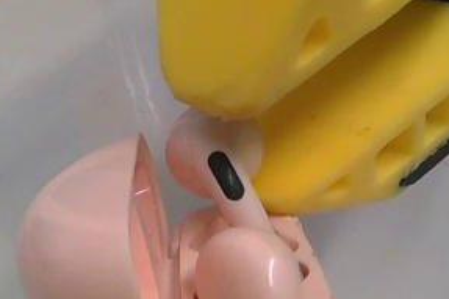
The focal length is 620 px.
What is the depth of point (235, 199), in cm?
8.2
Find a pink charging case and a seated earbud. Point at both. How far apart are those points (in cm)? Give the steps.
Pink charging case: pixel (110, 285), depth ≈ 6.3 cm
Seated earbud: pixel (249, 274), depth ≈ 7.0 cm
Offset across the image ≈ 1.4 cm
Depth offset = 7.0 - 6.3 = 0.7 cm
Total distance = √(offset across the image² + depth offset²) = √(1.4² + 0.7²) = 1.6 cm
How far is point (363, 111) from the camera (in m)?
0.107
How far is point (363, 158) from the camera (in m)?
0.105
